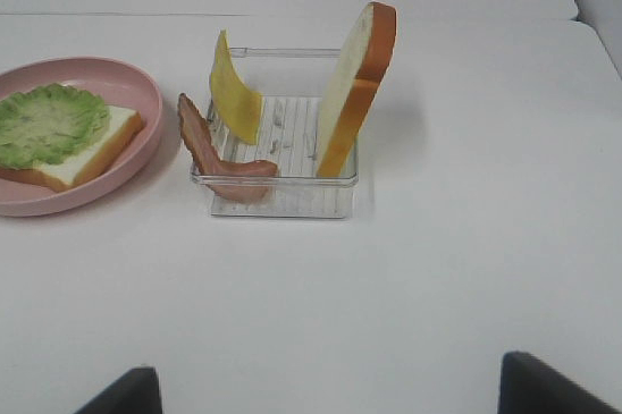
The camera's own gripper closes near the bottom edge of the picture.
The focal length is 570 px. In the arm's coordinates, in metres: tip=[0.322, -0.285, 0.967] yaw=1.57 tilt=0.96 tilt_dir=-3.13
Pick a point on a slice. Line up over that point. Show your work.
Slice: pixel (366, 51)
Where the gripper would land: below the image
Error right in the image: about 0.036 m
Error up in the image: about 0.316 m
Image right, in the arm's axes = (cos(yaw), sin(yaw)) = (cos(1.57), sin(1.57)) = (0.001, 1.000)
Image up, in the arm's axes = (-sin(yaw), cos(yaw)) = (-1.000, 0.001)
Move = error right * image right + error up * image up = 0.036 * (0.001, 1.000) + 0.316 * (-1.000, 0.001) = (-0.316, 0.036) m
Goal = tip + move = (0.322, -0.285) + (-0.316, 0.036) = (0.006, -0.249) m
Length of the move = sqrt((-0.316)^2 + 0.036^2) = 0.318 m
Lined up before moving (within 0.02 m)? 0.318 >= 0.02, so no
